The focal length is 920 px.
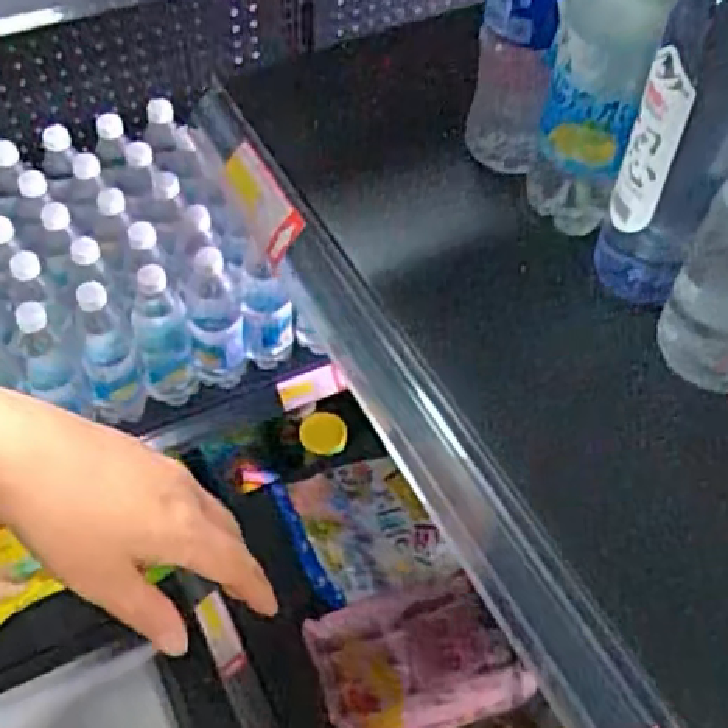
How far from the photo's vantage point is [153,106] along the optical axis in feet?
4.058

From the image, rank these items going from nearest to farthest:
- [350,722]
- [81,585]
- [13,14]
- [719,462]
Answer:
[81,585], [719,462], [13,14], [350,722]

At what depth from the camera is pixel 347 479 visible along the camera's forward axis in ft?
3.626

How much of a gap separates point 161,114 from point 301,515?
578 millimetres

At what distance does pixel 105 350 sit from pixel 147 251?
13.4 centimetres

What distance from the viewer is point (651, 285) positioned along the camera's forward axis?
0.551m

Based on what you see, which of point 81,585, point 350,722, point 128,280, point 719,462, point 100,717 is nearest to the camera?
point 81,585

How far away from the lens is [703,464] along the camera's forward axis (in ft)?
1.876

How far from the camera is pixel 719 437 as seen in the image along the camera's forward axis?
0.561 meters

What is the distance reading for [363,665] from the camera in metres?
0.964

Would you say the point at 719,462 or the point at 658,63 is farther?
the point at 719,462

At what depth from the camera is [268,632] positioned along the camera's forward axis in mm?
1018

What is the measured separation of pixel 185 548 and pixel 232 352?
75.5 cm

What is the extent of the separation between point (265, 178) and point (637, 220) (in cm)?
25.3

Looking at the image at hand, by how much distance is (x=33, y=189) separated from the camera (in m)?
1.168

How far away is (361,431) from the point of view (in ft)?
4.808

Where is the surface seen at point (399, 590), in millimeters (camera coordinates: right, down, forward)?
(37, 244, 1017)

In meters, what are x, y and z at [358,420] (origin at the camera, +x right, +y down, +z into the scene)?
(-0.009, 0.087, 1.458)

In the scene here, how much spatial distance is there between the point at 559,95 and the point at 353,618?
65.6 centimetres

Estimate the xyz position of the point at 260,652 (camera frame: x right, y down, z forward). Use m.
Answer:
(-0.113, 0.311, 1.019)

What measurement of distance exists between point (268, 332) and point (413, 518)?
0.303 m

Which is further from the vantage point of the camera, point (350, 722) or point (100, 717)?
point (100, 717)
